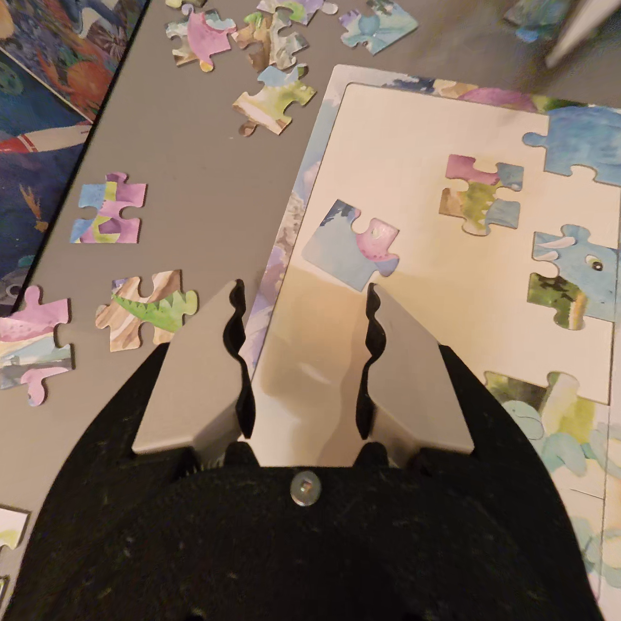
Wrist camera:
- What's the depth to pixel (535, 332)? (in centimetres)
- ~14.7 centimetres
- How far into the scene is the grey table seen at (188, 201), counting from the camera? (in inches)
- ~7.1 inches
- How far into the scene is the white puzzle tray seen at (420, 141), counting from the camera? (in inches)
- ~7.0 inches
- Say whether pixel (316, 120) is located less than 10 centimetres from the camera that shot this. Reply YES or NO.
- NO
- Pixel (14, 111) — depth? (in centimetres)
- ~15.7 centimetres
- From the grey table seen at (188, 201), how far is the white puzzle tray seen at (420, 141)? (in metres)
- ~0.164 metres
